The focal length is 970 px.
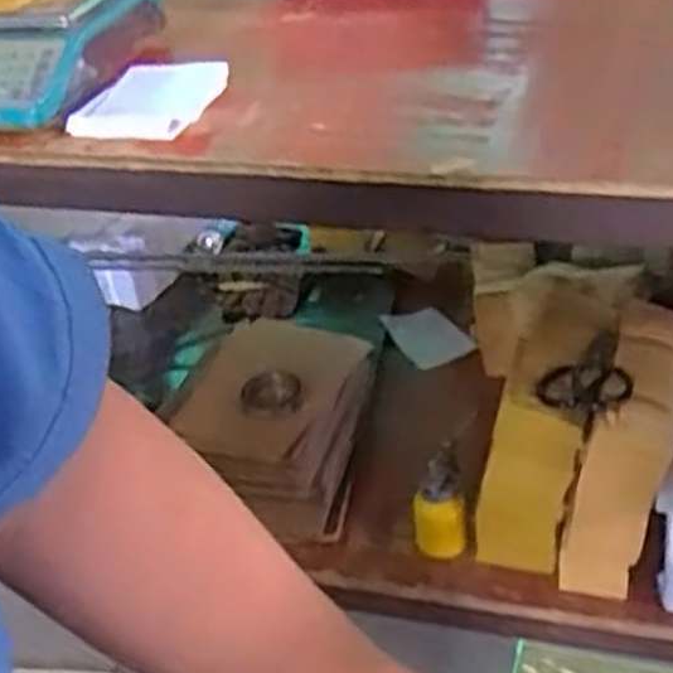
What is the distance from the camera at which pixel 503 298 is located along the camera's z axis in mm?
1327

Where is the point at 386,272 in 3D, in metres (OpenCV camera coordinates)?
(0.083, -0.106, 1.596)

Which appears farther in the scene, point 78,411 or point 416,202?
point 416,202

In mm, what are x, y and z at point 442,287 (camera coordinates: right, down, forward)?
(172, -79, 1556)

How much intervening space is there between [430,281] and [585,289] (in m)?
0.390

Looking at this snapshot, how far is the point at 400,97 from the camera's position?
96.6cm

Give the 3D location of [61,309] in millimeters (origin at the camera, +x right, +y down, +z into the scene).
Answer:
(-101, -11, 362)

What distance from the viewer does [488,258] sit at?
4.773 feet

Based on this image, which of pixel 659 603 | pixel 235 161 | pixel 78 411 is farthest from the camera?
pixel 659 603

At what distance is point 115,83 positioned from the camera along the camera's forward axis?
0.997 m

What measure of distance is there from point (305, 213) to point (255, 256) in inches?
29.74

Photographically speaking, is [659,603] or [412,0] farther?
[412,0]

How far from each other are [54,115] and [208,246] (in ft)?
2.406

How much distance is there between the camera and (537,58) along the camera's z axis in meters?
1.068

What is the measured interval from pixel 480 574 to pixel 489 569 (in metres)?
0.011

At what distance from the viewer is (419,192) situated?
0.825 meters

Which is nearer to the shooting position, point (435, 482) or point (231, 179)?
point (231, 179)

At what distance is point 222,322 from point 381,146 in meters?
0.767

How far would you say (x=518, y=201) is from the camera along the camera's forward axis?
80.0 centimetres

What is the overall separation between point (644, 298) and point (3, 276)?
989 mm

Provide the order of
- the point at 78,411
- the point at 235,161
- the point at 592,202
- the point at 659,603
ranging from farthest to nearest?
1. the point at 659,603
2. the point at 235,161
3. the point at 592,202
4. the point at 78,411

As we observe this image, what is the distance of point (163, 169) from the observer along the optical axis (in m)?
0.897

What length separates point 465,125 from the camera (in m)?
0.899
